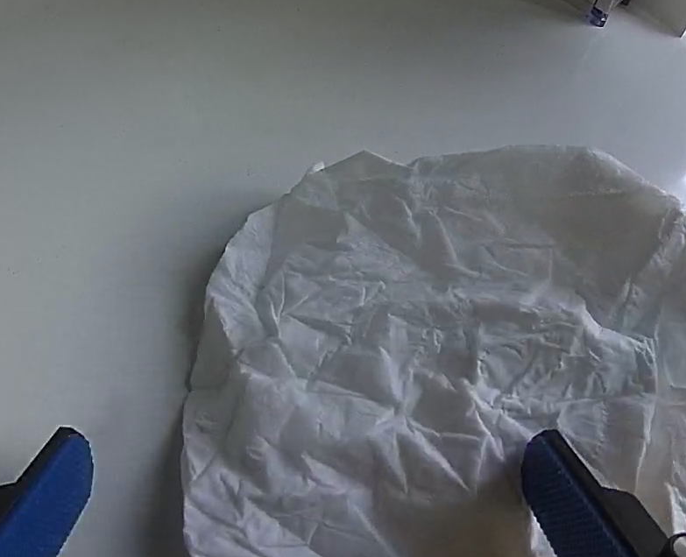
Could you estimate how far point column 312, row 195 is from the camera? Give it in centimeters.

Roughly 15.0 centimeters.

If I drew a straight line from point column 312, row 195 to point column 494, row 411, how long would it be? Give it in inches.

I'd say 3.0 inches.

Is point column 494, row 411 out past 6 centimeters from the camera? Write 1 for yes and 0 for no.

1

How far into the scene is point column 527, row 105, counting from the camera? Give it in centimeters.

Roughly 22.7 centimeters.

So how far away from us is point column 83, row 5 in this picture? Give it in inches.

9.0 inches or so.

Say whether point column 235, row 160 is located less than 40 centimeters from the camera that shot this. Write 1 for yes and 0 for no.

1

